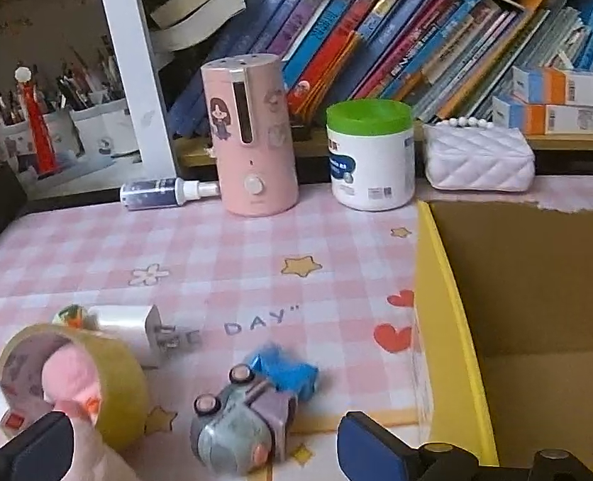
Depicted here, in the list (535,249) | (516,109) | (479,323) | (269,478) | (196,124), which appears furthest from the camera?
(196,124)

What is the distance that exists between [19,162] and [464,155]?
663 millimetres

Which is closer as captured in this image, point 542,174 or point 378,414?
point 378,414

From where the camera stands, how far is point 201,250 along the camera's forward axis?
533mm

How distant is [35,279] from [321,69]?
0.440 m

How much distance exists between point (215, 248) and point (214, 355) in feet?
0.542

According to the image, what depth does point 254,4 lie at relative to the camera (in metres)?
0.647

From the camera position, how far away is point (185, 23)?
2.012ft

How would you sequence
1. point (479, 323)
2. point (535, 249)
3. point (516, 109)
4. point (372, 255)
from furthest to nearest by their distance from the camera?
point (516, 109) > point (372, 255) > point (479, 323) > point (535, 249)

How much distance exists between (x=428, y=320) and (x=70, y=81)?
74.2 centimetres

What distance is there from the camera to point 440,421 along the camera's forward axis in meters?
0.241

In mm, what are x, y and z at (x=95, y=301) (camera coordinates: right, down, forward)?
(-187, 56, 468)

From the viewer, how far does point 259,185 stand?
0.570 m

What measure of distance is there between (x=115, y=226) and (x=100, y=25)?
0.446m

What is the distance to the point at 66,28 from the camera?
838mm

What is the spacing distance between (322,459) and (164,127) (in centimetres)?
46.1

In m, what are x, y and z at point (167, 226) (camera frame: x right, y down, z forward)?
(-0.146, -0.017, 0.590)

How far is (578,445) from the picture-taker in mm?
286

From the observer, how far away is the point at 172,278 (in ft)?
1.613

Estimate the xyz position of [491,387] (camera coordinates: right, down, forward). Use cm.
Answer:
(13.6, 9.6, 33.7)

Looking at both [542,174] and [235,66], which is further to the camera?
[542,174]

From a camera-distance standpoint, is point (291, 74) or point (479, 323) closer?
point (479, 323)

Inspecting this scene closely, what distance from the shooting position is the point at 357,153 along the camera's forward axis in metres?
0.545
